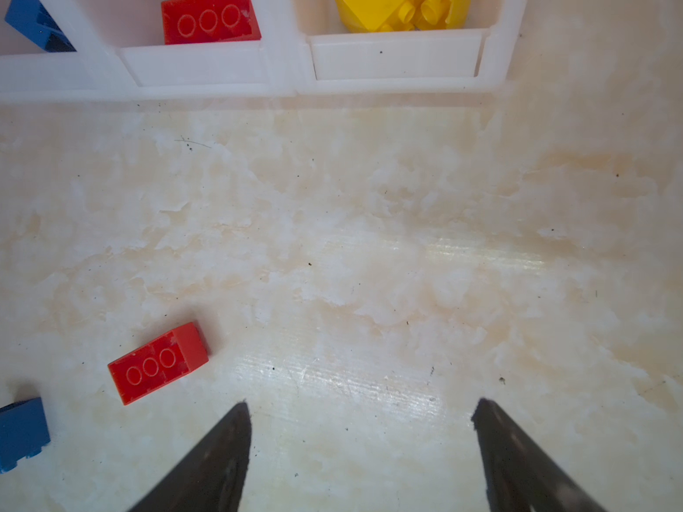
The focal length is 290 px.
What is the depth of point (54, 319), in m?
0.254
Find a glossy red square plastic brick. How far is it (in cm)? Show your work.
Position in the image: (173, 354)
Opposite edges: (115, 384), (201, 340)
Apparent size = sqrt((201 - 115)**2 + (384 - 340)**2) = 97 px
Physical size ~ 6.9 cm
Distance from the camera = focal length * physical size / apparent size = 290 * 6.9 / 97 = 20.6 cm
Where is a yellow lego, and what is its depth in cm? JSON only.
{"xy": [386, 19], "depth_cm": 16.4}
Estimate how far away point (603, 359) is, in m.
0.186
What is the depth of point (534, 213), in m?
0.188
